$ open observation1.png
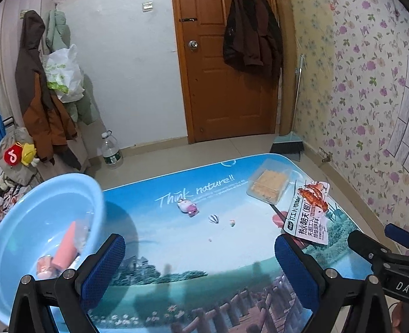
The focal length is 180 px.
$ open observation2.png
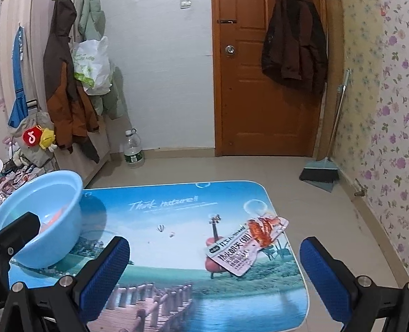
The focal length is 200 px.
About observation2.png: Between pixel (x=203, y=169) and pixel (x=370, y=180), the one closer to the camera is pixel (x=370, y=180).
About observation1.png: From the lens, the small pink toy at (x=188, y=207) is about twenty-seven centimetres away.
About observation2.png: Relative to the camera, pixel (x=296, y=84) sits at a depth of one hundred thirty centimetres.
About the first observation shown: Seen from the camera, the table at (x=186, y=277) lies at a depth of nineteen centimetres.
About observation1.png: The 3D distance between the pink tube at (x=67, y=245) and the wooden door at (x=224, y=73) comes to one hundred fifty-five centimetres.
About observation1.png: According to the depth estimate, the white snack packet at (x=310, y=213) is twenty-five centimetres from the camera.
